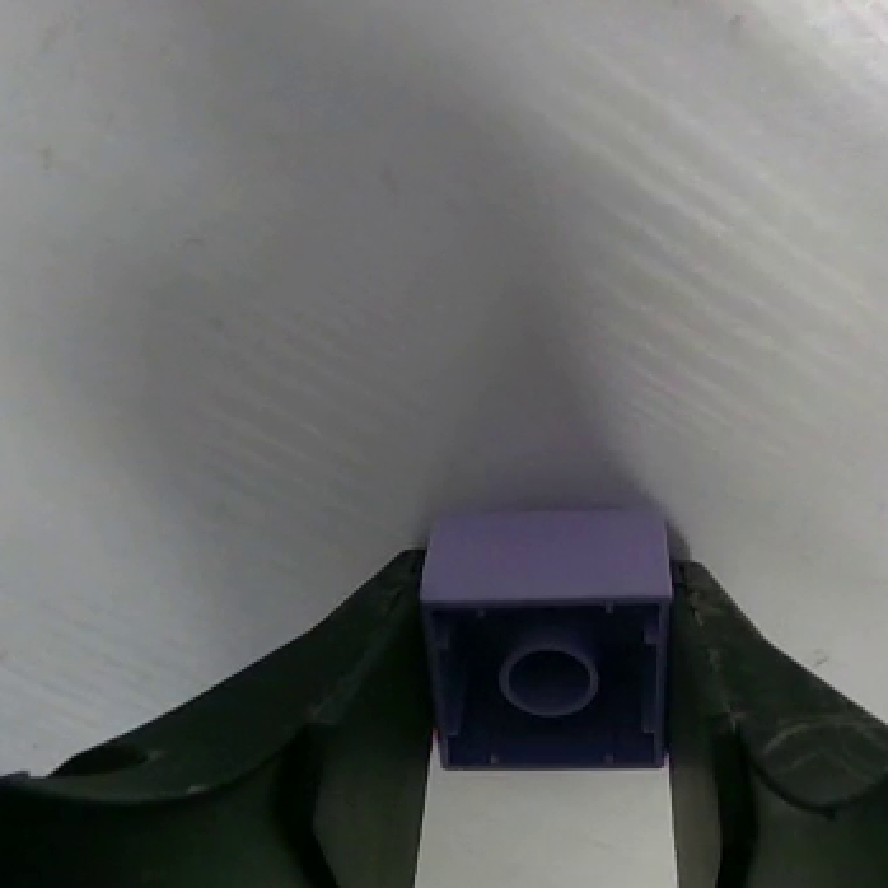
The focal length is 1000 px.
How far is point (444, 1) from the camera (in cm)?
11.0
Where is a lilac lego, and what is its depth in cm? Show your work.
Location: (548, 675)
Endpoints: (545, 512), (545, 767)
Apparent size = 767 - 512 = 255 px
Real size ≈ 3.5 cm
Distance from the camera = focal length * real size / apparent size = 1000 * 3.5 / 255 = 13.7 cm
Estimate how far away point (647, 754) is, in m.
0.14
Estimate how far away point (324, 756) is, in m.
0.08
